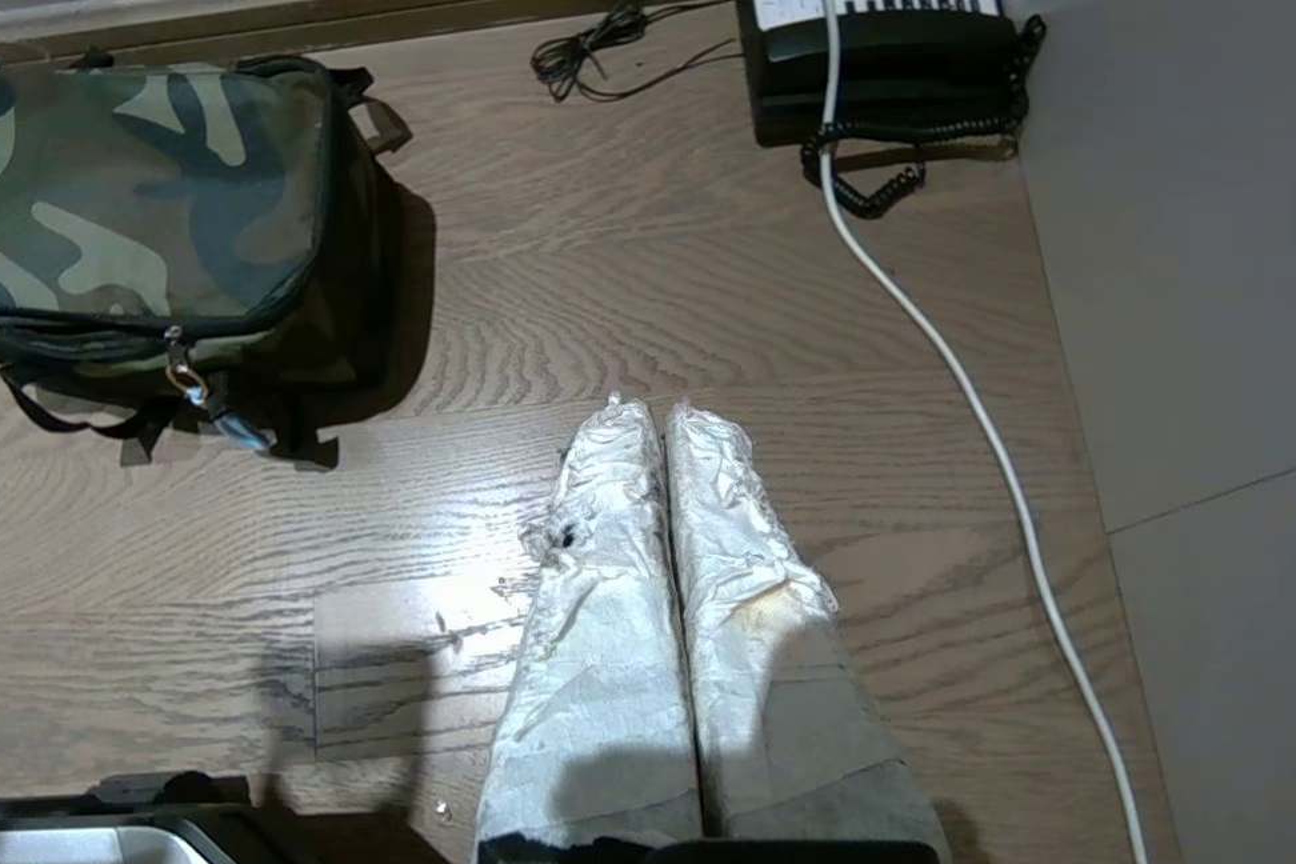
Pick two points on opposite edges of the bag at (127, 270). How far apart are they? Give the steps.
Physical size ≈ 28.5 cm
Edges: (125, 439), (131, 68)
Apparent size = sqrt((131 - 125)^2 + (439 - 68)^2) = 371 px
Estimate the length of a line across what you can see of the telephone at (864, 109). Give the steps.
Physical size ≈ 21.4 cm
Edges: (752, 109), (1027, 109)
Apparent size = 1027 - 752 = 275 px
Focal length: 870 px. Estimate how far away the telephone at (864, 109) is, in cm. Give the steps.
Distance = focal length * physical size / apparent size = 870 * 21.4 / 275 = 67.7 cm
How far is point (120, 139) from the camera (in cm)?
56.9
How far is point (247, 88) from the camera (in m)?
0.58
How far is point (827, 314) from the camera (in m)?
0.69
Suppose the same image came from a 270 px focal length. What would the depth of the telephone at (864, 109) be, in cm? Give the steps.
Distance = focal length * physical size / apparent size = 270 * 21.4 / 275 = 21.0 cm
